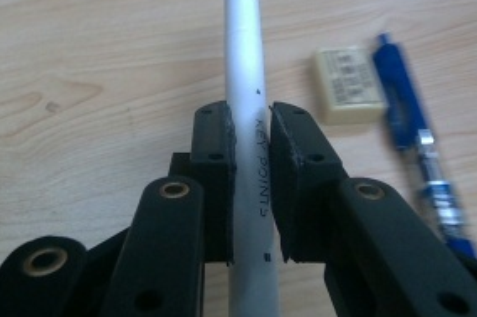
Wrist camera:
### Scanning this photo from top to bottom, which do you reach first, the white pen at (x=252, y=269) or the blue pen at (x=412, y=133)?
the blue pen

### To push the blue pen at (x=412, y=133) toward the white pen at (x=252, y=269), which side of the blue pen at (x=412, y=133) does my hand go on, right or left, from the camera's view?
right

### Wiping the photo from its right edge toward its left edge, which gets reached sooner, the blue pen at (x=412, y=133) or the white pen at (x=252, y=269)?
the blue pen

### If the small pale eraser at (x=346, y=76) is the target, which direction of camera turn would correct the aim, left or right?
right

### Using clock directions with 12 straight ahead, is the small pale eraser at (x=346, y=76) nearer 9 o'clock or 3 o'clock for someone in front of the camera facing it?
9 o'clock

